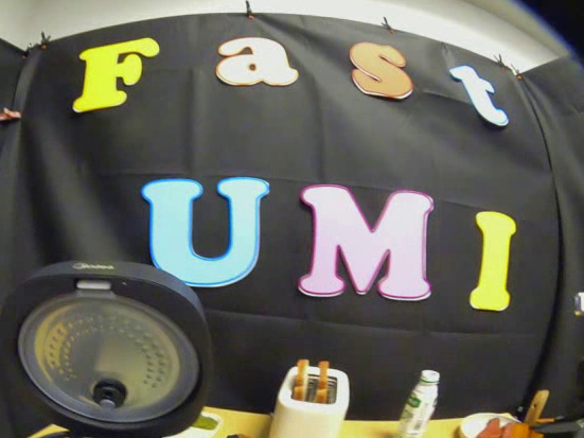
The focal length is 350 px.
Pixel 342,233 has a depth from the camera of 0.864 meters.
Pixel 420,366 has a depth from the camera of 0.807 meters.
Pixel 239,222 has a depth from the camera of 0.848 meters.
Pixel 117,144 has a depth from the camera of 0.865 meters.
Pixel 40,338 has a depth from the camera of 0.261 meters.
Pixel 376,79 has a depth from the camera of 0.966 meters.
